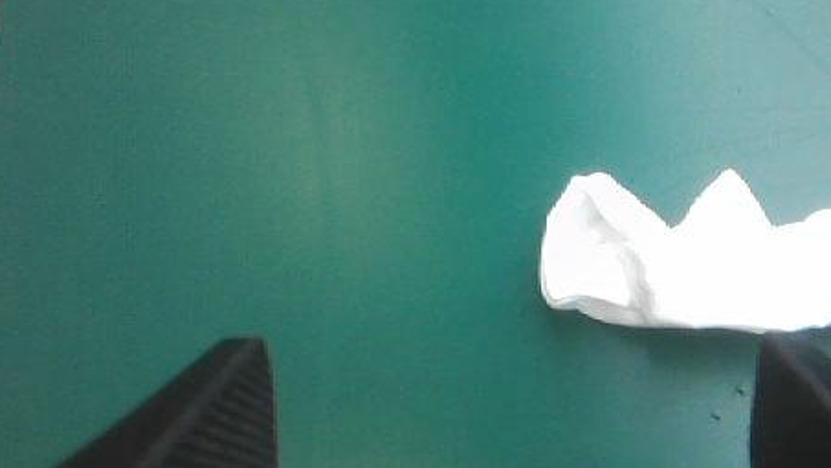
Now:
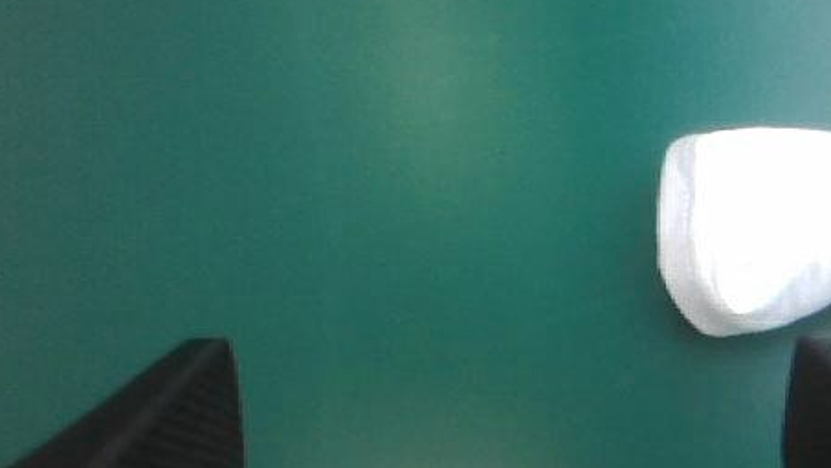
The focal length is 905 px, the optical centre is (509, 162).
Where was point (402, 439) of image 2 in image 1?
[398, 305]
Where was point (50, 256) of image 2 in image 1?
[91, 201]
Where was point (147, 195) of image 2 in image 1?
[176, 149]
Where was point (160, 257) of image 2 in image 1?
[190, 195]
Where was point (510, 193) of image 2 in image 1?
[471, 128]
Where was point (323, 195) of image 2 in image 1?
[324, 139]
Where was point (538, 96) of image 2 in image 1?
[488, 59]
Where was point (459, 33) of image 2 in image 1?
[425, 19]
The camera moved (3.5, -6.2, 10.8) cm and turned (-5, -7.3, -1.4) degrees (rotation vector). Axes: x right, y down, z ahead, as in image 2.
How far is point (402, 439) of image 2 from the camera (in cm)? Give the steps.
Match in image 1: (398, 305)
Lens distortion: small
Corrected for the turn = (398, 305) rotated by (5, 7.3, 1.4) degrees = (512, 223)
Shift in y = 223 − 439 = -216 px
Pixels from centre = 223 − 162 = 61 px
Depth = (focal length × move down − pixels from centre × move ahead) / shift = (905 × (-6.2) − 61 × 10.8) / (-216) = (-5611 − 658.8) / (-216) = -6269.8 / (-216) = 29.0 cm
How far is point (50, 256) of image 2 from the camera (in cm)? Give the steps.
Match in image 1: (91, 201)
Lens distortion: small
Corrected for the turn = (91, 201) rotated by (5, 7.3, 1.4) degrees = (224, 114)
Shift in x = 224 − 50 = 174 px
Pixels from centre = 224 − 509 = -285 px
Depth = (focal length × move right − pixels from centre × move ahead) / shift = (905 × 3.5 − (-285) × 10.8) / 174 = (3167.5 − (-3078)) / 174 = 6245.5 / 174 = 35.9 cm
